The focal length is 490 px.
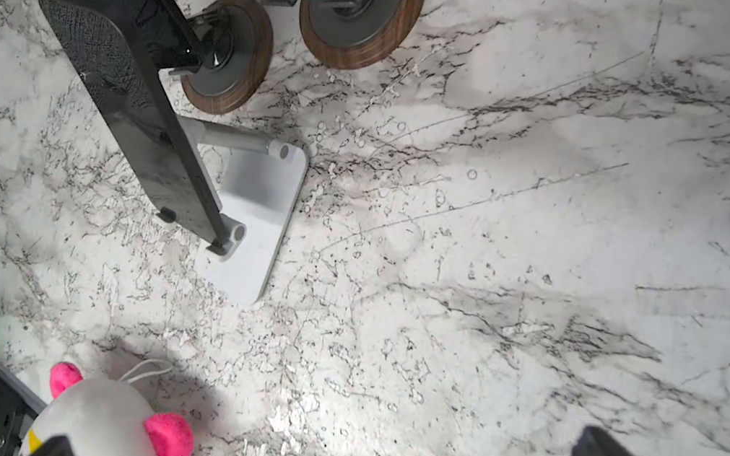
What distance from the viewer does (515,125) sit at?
0.918 ft

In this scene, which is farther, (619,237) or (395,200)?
(395,200)

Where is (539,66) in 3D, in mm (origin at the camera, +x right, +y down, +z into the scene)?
(95, -85, 278)

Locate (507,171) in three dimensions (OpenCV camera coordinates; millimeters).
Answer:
(77, -31, 279)

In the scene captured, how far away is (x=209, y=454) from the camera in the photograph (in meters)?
0.344

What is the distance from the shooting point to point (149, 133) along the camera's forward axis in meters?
0.234

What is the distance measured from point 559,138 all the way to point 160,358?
0.313 metres

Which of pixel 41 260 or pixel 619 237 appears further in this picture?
pixel 41 260

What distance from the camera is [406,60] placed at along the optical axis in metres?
0.311

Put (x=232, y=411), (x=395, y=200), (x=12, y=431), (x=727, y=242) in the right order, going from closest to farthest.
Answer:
1. (x=727, y=242)
2. (x=395, y=200)
3. (x=232, y=411)
4. (x=12, y=431)

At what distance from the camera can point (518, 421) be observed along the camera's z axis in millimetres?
266

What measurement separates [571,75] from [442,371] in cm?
16.7

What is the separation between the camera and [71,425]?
303 mm

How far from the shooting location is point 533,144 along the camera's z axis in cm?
27.5

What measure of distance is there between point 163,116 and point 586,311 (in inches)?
8.83

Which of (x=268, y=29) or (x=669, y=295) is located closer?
(x=669, y=295)

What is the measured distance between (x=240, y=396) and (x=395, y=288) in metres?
0.135

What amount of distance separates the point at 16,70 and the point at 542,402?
614 millimetres

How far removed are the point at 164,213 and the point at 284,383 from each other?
132 millimetres

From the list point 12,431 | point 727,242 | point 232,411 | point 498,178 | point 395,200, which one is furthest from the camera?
point 12,431

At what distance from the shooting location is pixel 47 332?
17.18 inches

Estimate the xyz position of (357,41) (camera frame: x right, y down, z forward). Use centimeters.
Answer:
(-0.7, -11.7, 31.5)

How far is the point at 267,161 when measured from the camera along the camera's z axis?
338mm
